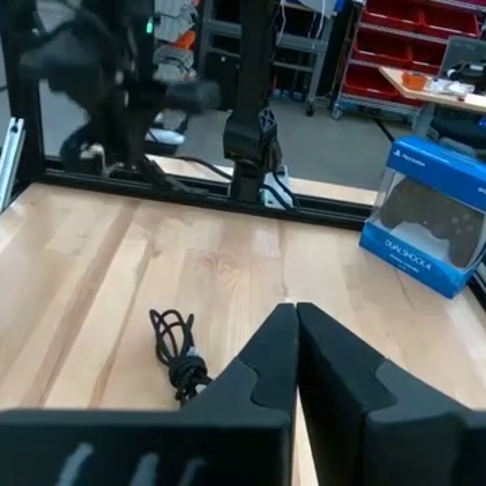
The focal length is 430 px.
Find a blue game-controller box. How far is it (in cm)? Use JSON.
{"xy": [444, 196], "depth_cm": 60.4}
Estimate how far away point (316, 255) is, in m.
0.679
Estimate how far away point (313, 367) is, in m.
0.081
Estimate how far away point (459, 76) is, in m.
2.523
